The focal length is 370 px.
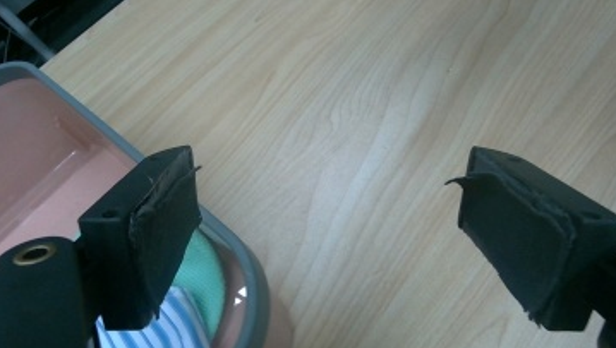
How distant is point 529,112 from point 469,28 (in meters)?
0.09

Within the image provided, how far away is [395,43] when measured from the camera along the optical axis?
301mm

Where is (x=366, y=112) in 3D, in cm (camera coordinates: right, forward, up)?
(4.3, 27.3, 4.5)

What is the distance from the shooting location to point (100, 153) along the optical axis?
30.3 centimetres

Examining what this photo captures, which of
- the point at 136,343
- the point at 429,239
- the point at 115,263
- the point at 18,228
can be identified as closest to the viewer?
the point at 115,263

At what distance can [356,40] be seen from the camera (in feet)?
1.02

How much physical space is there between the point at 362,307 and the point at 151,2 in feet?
1.29

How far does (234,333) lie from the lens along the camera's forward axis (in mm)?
208

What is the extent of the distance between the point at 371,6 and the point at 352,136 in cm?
13.9

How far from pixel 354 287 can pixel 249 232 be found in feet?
0.25

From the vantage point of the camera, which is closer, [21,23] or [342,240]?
[342,240]

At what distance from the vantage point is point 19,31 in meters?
1.33

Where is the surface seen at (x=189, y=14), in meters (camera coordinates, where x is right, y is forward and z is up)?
(-0.123, 0.383, 0.165)

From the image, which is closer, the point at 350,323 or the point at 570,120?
the point at 350,323

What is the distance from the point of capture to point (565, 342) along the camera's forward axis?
0.591ft

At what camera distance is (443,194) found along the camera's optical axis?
230 millimetres

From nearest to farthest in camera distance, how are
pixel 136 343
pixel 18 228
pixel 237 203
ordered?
pixel 136 343 → pixel 237 203 → pixel 18 228

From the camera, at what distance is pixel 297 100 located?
11.55 inches

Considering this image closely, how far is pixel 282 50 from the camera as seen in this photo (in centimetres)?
32.5

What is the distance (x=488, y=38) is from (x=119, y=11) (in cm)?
38.5

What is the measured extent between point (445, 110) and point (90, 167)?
0.28 metres

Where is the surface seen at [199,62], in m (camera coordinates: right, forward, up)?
(-0.100, 0.342, 0.103)
